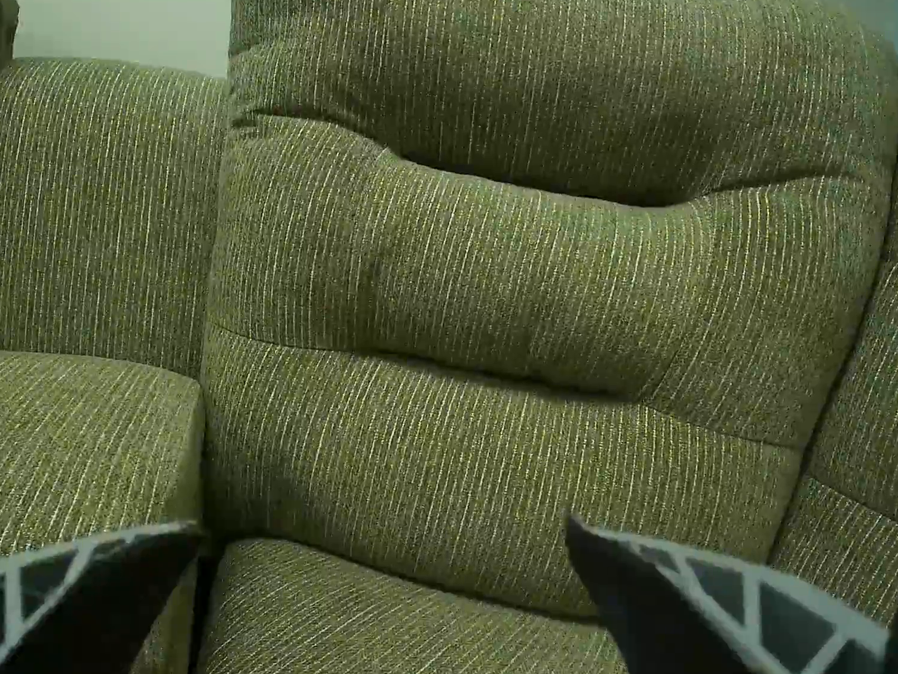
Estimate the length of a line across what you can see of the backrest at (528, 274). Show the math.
Physical span ≈ 62.6 cm
Edge pixels: (219, 211), (850, 341)
Span in pixels = sqrt((850 - 219)^2 + (341 - 211)^2) = 644 px
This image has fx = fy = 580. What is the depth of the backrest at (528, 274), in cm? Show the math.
Distance from the camera = focal length * physical span / span in pixels = 580 * 62.6 / 644 = 56.4 cm
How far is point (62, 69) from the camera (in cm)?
64.4
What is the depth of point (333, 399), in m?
0.580
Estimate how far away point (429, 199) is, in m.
0.553
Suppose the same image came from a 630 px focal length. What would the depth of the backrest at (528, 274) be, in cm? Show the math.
Distance from the camera = focal length * physical span / span in pixels = 630 * 62.6 / 644 = 61.2 cm
